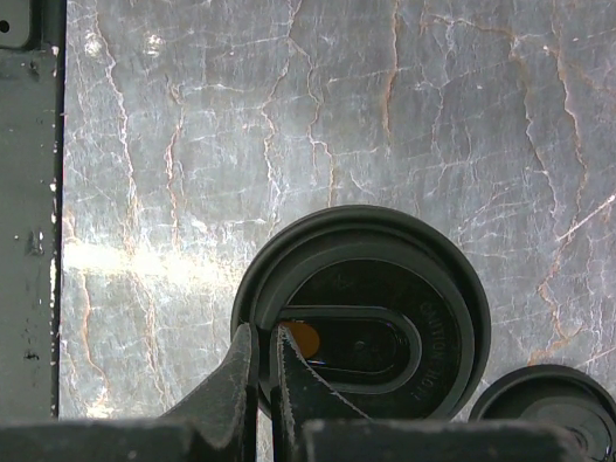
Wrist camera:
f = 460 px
To be in line with the black lid at (559, 395), the fingertips should slide 17cm right.
